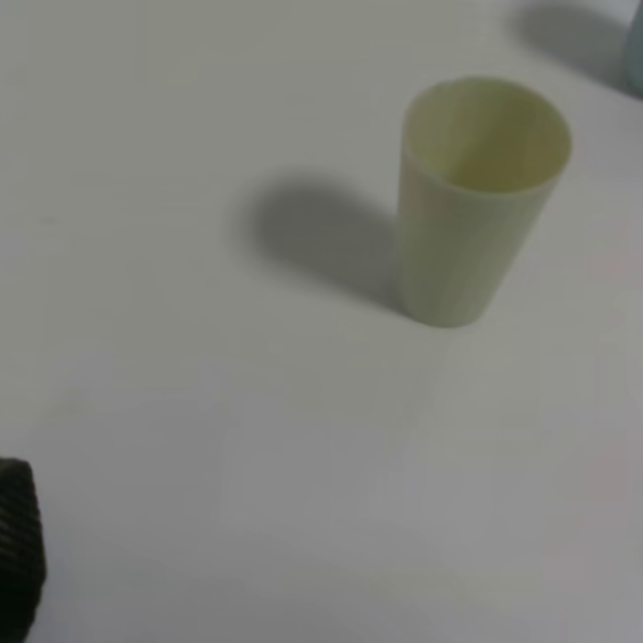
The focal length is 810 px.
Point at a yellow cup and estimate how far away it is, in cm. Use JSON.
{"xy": [478, 194], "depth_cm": 28.8}
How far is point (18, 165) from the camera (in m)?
0.429
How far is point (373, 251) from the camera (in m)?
0.403
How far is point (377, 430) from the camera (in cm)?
33.9
